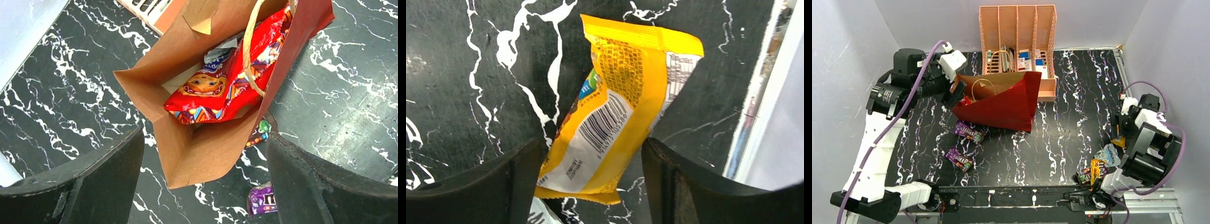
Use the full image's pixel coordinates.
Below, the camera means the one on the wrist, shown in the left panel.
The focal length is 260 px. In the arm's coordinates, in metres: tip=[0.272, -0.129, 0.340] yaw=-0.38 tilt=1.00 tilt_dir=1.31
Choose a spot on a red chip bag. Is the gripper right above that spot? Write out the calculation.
Red chip bag: pixel (218, 92)
Where the gripper would land: (227, 135)
Offset right in the picture ≈ -0.015 m
Offset up in the picture ≈ 0.052 m
Picture right, in the arm's axes = (cos(yaw), sin(yaw)) = (cos(-0.38), sin(-0.38)) = (0.929, -0.371)
Picture up, in the arm's axes = (-sin(yaw), cos(yaw)) = (0.371, 0.929)
Move = offset right · picture right + offset up · picture up = -0.015 · (0.929, -0.371) + 0.052 · (0.371, 0.929) = (0.005, 0.054) m
New position = tip + move = (0.272, -0.129) + (0.005, 0.054) = (0.277, -0.075) m
Length of the move = √(0.005² + 0.054²) = 0.054 m
Lined up (within 0.02 m)? 0.054 ≥ 0.02, so no
